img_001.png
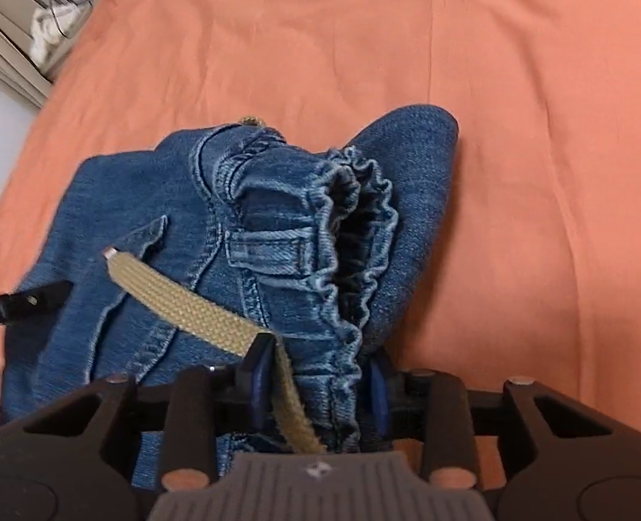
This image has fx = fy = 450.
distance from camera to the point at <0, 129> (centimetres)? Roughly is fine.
150 cm
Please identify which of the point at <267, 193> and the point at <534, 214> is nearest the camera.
the point at <267, 193>
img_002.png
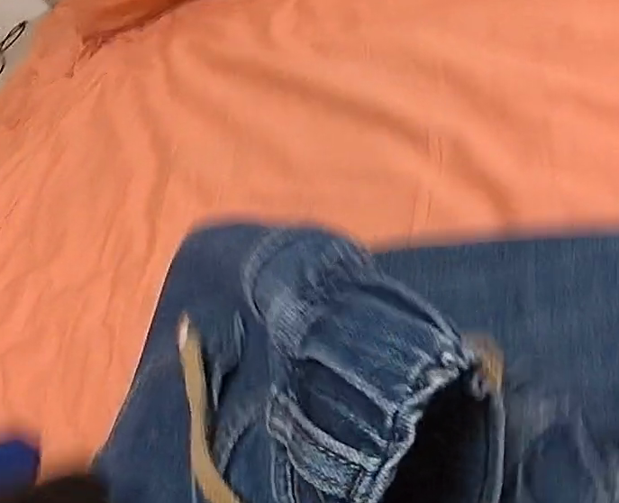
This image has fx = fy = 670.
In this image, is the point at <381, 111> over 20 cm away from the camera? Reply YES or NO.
YES
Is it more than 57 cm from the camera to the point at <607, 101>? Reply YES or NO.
NO
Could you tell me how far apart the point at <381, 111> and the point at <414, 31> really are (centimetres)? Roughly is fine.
11 cm
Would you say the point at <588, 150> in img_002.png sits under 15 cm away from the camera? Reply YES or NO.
NO
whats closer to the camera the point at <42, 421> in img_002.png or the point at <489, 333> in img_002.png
the point at <489, 333> in img_002.png
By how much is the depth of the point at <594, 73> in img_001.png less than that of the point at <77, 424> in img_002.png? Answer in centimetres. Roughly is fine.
23 cm
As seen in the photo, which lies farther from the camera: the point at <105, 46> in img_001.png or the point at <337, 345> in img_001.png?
the point at <105, 46> in img_001.png
